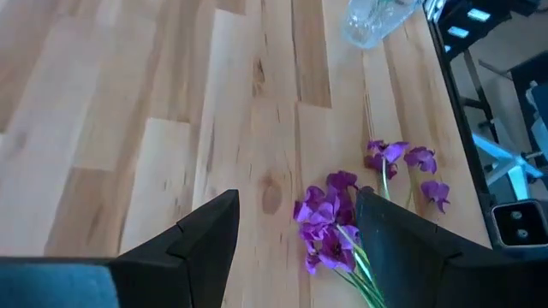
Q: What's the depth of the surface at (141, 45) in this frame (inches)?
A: 10
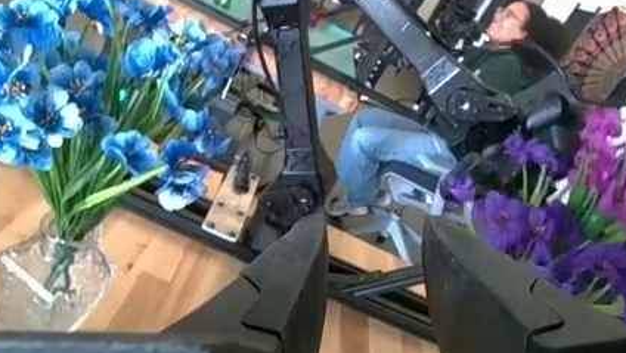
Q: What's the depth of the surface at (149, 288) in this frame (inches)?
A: 21
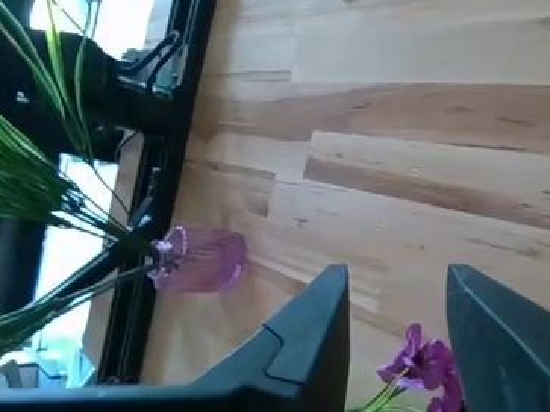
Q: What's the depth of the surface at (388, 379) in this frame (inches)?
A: 12
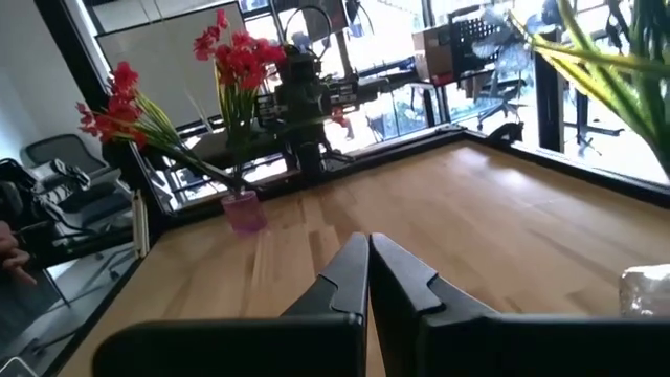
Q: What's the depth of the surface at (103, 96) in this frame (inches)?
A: 26
